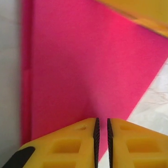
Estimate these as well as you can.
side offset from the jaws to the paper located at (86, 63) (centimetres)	left by 0.8
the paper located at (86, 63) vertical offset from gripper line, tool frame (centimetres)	up by 3.4
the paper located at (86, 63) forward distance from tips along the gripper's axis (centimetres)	0.6
